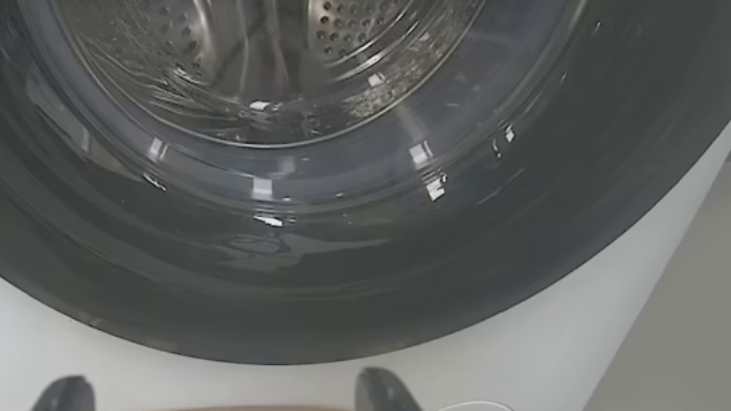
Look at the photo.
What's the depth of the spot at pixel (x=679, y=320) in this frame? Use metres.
0.915 metres
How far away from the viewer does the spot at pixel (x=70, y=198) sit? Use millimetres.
351 millimetres
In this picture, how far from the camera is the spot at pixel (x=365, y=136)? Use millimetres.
435 millimetres
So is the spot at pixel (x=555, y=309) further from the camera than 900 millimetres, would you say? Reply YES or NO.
NO
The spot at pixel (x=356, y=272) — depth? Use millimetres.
413 millimetres
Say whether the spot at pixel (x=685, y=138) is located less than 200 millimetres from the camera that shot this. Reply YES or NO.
NO
